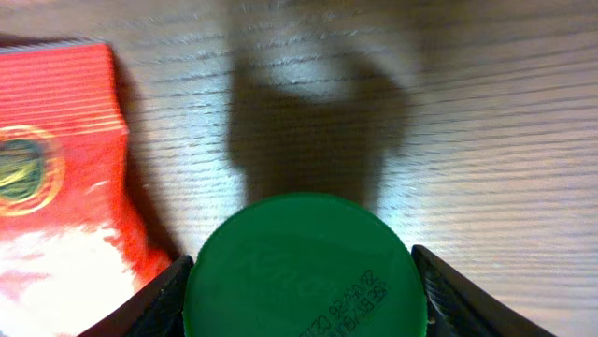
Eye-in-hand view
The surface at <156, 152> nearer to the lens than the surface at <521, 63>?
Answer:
no
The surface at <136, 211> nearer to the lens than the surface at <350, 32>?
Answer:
no
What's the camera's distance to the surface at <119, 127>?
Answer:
95 mm
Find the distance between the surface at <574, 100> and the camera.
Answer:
92 mm
